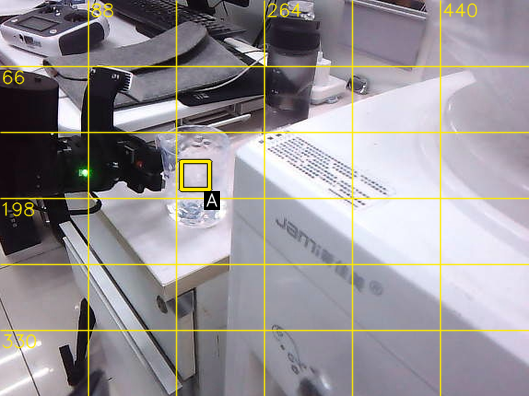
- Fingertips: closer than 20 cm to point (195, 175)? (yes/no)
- No.
